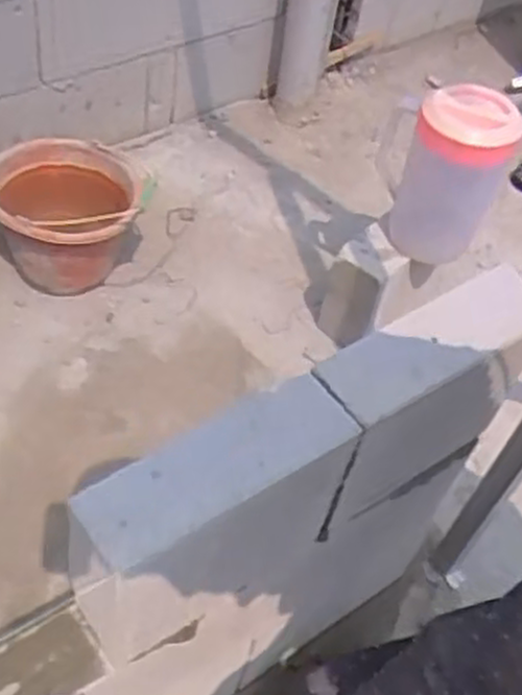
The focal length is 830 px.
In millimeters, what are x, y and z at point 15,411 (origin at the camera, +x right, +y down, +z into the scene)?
(-430, 112, 1418)

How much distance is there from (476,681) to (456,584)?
0.578m

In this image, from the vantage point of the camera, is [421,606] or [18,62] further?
[18,62]

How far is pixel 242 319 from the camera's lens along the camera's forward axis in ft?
5.344

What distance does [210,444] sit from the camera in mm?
662

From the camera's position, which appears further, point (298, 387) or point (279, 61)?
point (279, 61)

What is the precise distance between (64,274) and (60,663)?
96.3 centimetres

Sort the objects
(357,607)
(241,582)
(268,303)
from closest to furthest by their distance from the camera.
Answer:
(241,582)
(357,607)
(268,303)

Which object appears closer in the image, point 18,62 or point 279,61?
point 18,62

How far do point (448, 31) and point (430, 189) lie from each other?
1.276 m

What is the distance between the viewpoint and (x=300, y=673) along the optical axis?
1188mm

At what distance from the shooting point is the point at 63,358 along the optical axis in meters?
1.500

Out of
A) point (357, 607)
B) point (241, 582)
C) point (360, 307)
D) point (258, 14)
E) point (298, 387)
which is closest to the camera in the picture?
point (298, 387)

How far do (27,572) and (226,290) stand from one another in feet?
2.259

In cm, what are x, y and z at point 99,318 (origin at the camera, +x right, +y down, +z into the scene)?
(-31.4, -5.6, 158.3)

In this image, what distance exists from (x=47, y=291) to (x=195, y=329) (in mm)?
310

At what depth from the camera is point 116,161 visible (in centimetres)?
163.4

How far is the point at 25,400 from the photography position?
4.724 feet

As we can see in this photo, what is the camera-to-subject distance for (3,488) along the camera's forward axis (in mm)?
1318

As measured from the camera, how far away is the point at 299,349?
5.299 feet

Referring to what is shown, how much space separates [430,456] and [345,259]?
2.129ft

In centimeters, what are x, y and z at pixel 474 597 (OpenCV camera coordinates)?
(33.0, 38.9, 131.6)

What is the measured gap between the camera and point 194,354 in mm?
1548
